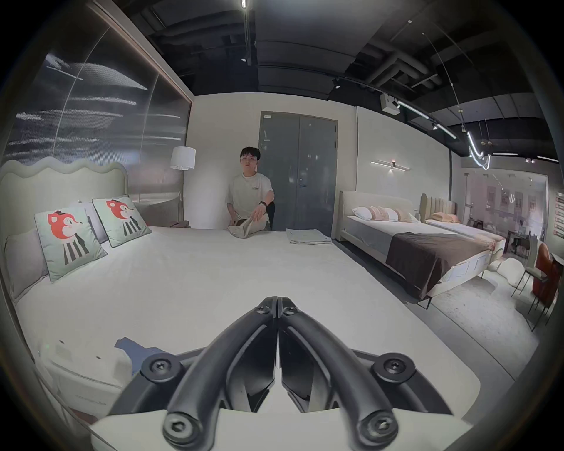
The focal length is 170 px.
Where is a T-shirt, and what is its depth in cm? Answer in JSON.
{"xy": [245, 193], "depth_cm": 151.0}
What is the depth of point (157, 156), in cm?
175.0
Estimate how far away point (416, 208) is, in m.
3.17
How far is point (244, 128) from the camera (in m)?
2.55
